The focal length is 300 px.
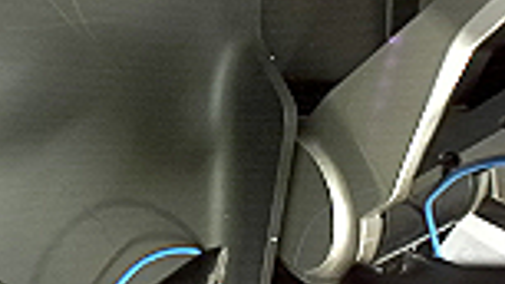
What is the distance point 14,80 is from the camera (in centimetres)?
14.7

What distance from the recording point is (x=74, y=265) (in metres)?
0.18

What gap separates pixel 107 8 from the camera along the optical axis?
0.16 meters

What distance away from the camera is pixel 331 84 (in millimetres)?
300

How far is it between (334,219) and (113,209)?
13.8cm

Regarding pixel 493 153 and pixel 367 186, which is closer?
pixel 493 153

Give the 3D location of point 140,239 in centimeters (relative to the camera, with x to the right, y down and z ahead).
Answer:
(-7.6, 6.6, 20.0)

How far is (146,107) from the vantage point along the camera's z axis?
7.19 inches

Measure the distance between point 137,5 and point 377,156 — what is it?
160 mm

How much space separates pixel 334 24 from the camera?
0.941ft

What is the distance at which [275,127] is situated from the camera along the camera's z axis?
0.638 ft

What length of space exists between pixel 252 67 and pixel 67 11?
107 mm

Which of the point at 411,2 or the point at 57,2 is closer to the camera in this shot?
the point at 57,2

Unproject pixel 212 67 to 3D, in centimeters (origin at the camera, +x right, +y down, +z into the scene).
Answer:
(-2.6, -4.9, 19.8)

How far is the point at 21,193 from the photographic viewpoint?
15.9 cm

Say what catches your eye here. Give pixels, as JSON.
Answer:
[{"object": "blue cable", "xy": [430, 209]}]

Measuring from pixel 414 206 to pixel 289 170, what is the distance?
88mm
